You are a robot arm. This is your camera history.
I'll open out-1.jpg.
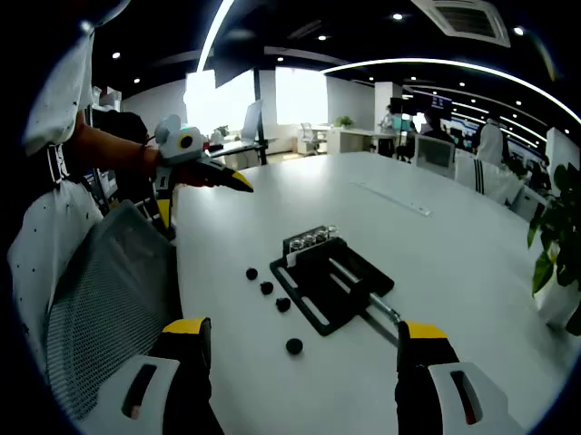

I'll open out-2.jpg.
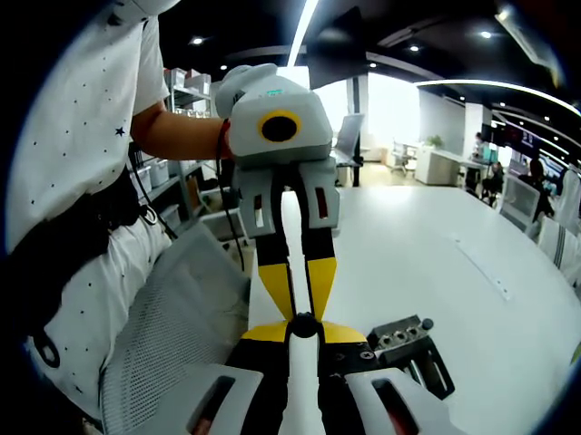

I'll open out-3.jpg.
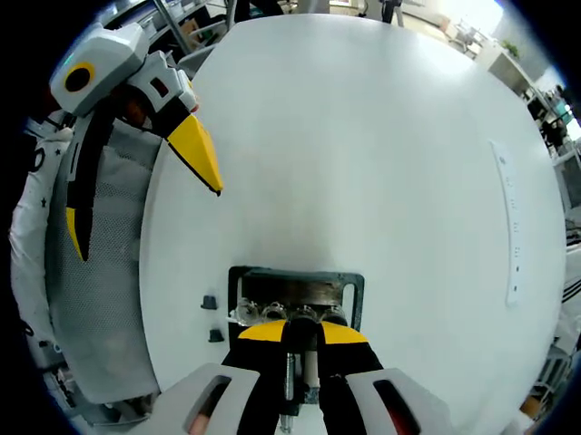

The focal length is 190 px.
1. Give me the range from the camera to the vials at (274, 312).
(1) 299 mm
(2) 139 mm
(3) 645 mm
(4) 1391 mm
2
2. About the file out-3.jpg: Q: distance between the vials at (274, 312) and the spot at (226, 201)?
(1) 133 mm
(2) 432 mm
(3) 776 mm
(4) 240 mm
1
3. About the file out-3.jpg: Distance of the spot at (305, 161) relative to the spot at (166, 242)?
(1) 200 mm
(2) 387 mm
1
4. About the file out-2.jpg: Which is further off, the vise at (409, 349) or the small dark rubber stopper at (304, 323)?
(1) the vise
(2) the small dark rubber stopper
1
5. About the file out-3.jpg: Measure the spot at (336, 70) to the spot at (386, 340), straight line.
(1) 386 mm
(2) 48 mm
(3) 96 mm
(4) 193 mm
1
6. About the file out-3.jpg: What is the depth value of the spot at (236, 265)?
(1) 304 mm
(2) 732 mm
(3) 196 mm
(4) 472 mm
3
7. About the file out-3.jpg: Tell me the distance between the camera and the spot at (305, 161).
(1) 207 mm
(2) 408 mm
1
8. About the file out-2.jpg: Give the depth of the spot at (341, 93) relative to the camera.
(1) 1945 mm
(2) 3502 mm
2
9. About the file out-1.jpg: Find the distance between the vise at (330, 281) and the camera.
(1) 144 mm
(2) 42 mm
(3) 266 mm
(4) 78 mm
3
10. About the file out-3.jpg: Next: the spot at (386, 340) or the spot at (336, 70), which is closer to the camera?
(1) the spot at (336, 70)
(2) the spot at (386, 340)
2
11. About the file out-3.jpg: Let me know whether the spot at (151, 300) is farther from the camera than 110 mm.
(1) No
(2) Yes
2
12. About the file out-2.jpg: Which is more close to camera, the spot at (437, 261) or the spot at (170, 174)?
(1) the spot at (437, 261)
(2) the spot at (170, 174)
1
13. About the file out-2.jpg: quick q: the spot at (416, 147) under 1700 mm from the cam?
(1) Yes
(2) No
2
